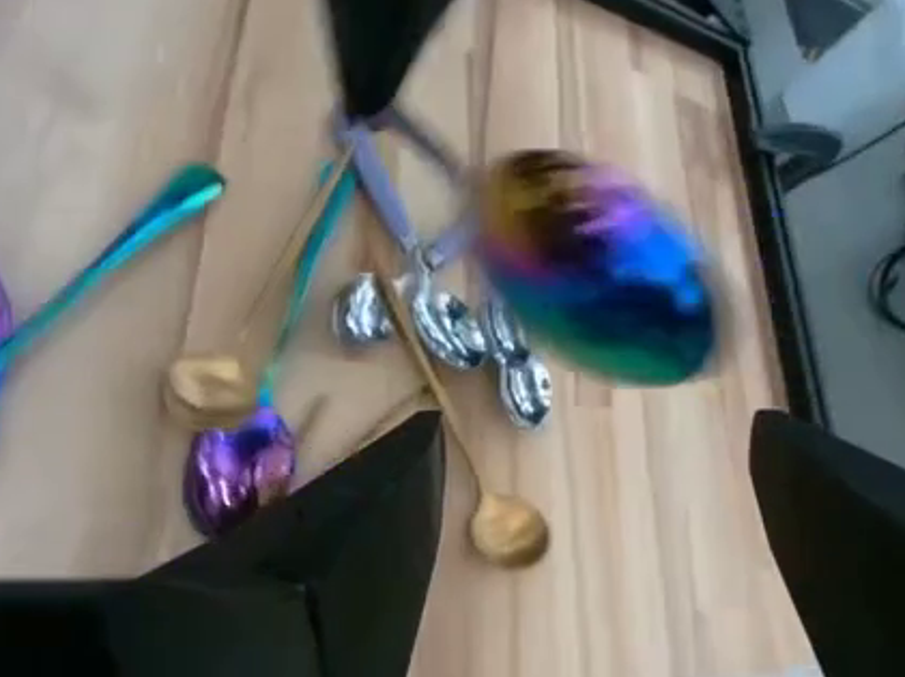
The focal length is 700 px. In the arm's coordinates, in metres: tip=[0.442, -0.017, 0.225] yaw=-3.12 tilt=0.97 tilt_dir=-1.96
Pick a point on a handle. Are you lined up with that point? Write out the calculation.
Handle: at (192, 190)
Where the gripper would land, going straight down: (286, 598)
Offset right in the image ≈ -0.075 m
Offset up in the image ≈ 0.174 m
Image right, in the arm's axes = (cos(yaw), sin(yaw)) = (cos(-3.12), sin(-3.12)) = (-1.000, -0.022)
Image up, in the arm's axes = (-sin(yaw), cos(yaw)) = (0.022, -1.000)
Move = offset right × image right + offset up × image up = -0.075 × (-1.000, -0.022) + 0.174 × (0.022, -1.000) = (0.079, -0.172) m
Goal = tip + move = (0.442, -0.017) + (0.079, -0.172) = (0.521, -0.189) m
Length of the move = √(0.079² + (-0.172)²) = 0.189 m
Lined up (within 0.02 m)? 0.189 ≥ 0.02, so no
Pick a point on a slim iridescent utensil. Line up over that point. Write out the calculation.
Slim iridescent utensil: at (239, 463)
Where the gripper would land, going straight down: (286, 598)
Offset right in the image ≈ -0.031 m
Offset up in the image ≈ 0.044 m
Image right, in the arm's axes = (cos(yaw), sin(yaw)) = (cos(-3.12), sin(-3.12)) = (-1.000, -0.022)
Image up, in the arm's axes = (-sin(yaw), cos(yaw)) = (0.022, -1.000)
Move = offset right × image right + offset up × image up = -0.031 × (-1.000, -0.022) + 0.044 × (0.022, -1.000) = (0.032, -0.043) m
Goal = tip + move = (0.442, -0.017) + (0.032, -0.043) = (0.474, -0.060) m
Length of the move = √(0.032² + (-0.043)²) = 0.054 m
Lined up to begin with (within 0.02 m)? 0.054 ≥ 0.02, so no
